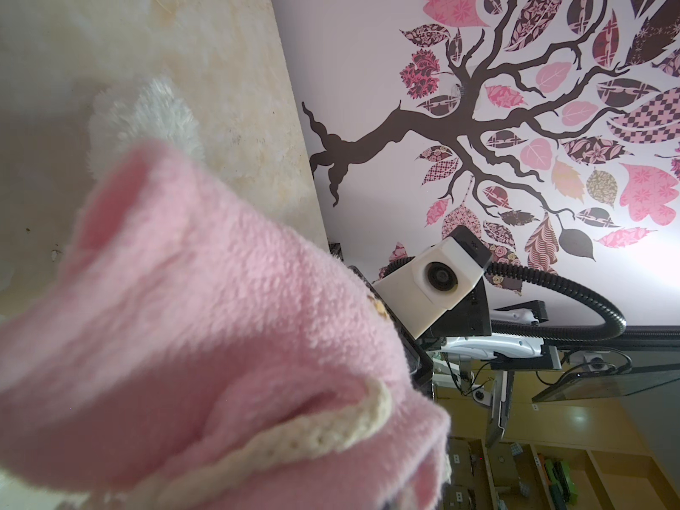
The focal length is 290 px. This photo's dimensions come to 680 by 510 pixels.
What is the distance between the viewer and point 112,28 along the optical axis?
0.804 ft

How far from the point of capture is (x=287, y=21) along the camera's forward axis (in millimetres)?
622

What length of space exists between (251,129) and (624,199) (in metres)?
0.749

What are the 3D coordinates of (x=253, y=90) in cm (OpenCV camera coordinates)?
(-14.6, -25.8, 46.2)

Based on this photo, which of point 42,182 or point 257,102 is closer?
point 42,182

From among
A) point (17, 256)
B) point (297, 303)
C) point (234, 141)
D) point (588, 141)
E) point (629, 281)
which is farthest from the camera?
point (629, 281)

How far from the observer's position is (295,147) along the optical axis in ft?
1.965

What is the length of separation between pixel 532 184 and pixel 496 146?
11.2 cm

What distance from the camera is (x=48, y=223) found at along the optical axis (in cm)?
19.3

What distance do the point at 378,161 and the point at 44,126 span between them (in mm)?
603

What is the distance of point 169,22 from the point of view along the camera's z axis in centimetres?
30.9

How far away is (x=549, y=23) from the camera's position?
0.525 meters

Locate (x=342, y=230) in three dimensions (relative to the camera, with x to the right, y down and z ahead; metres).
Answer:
(0.006, -0.066, 0.793)

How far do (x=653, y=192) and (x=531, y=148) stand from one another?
241 millimetres

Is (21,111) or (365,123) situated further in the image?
(365,123)

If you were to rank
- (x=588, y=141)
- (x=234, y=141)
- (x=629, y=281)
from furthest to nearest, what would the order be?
(x=629, y=281) → (x=588, y=141) → (x=234, y=141)

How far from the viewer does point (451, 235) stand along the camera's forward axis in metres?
0.186

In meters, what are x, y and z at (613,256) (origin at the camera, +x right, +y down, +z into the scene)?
(0.600, 0.003, 0.654)

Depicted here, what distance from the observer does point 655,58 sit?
51.1cm

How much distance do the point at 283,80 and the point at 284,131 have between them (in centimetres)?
10.9

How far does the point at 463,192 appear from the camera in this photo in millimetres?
676

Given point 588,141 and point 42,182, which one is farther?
point 588,141

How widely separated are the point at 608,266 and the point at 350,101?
67.7cm
